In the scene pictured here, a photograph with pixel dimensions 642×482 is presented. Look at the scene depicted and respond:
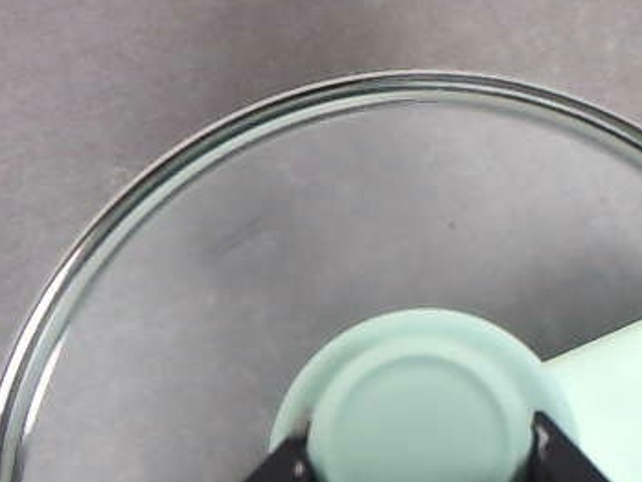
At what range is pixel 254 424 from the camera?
15.05 inches

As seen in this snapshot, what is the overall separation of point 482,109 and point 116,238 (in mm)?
75

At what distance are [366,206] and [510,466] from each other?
11.78 inches

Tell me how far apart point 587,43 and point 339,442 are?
0.36m

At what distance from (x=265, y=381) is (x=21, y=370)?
0.776 ft

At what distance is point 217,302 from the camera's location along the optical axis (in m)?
0.40

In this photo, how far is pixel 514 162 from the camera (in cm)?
40.1

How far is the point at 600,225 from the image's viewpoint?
1.246ft

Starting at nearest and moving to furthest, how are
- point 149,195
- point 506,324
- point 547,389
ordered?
1. point 547,389
2. point 149,195
3. point 506,324

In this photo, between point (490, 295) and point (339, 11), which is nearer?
point (490, 295)

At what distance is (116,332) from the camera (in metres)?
0.40

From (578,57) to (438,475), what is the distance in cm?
35.8

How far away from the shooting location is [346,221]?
0.40 metres

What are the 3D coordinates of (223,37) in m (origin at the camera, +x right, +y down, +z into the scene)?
(-0.050, -0.105, 0.442)

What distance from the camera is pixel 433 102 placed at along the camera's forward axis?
16.9cm

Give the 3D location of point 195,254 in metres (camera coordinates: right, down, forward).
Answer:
(-0.058, 0.007, 0.404)

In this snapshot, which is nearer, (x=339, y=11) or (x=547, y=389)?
(x=547, y=389)

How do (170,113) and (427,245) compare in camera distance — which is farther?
(170,113)

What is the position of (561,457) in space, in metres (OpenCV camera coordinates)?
(0.030, 0.027, 0.101)

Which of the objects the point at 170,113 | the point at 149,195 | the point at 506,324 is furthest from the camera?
the point at 170,113

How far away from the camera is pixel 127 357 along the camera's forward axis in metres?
0.40

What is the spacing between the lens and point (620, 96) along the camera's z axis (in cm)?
41.0

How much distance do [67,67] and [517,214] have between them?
0.788ft
